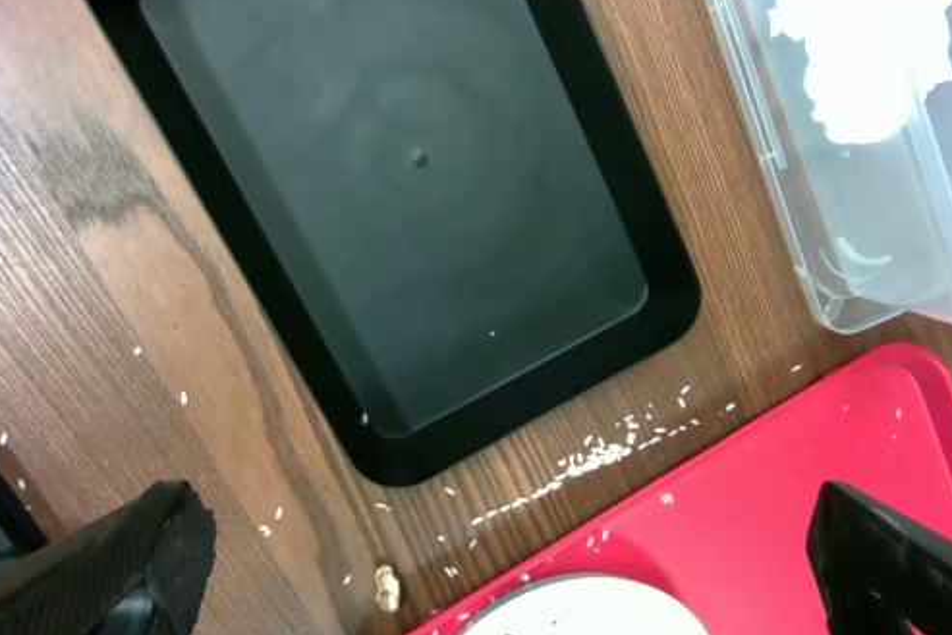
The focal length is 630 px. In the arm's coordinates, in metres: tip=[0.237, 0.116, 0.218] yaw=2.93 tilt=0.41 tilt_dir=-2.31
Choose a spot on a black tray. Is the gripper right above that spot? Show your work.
Black tray: pixel (375, 78)
Going straight down, the gripper lands at: (413, 311)
Error right in the image ≈ -0.018 m
Error up in the image ≈ 0.115 m
Image right, in the arm's axes = (cos(yaw), sin(yaw)) = (cos(2.93), sin(2.93)) = (-0.978, 0.210)
Image up, in the arm's axes = (-sin(yaw), cos(yaw)) = (-0.210, -0.978)
Move = error right × image right + error up × image up = -0.018 × (-0.978, 0.210) + 0.115 × (-0.210, -0.978) = (-0.007, -0.116) m
New position = tip + move = (0.237, 0.116) + (-0.007, -0.116) = (0.230, 0.000) m
Length of the move = √((-0.007)² + (-0.116)²) = 0.116 m
Lined up (within 0.02 m)? 0.116 ≥ 0.02, so no
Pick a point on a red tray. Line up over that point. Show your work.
Red tray: pixel (705, 533)
Going straight down, the gripper lands at: (413, 311)
Error right in the image ≈ 0.172 m
Error up in the image ≈ -0.137 m
Image right, in the arm's axes = (cos(yaw), sin(yaw)) = (cos(2.93), sin(2.93)) = (-0.978, 0.210)
Image up, in the arm's axes = (-sin(yaw), cos(yaw)) = (-0.210, -0.978)
Move = error right × image right + error up × image up = 0.172 × (-0.978, 0.210) + (-0.137) × (-0.210, -0.978) = (-0.139, 0.170) m
New position = tip + move = (0.237, 0.116) + (-0.139, 0.170) = (0.098, 0.286) m
Length of the move = √((-0.139)² + 0.170²) = 0.220 m
Lined up before the move (within 0.02 m)? 0.220 ≥ 0.02, so no
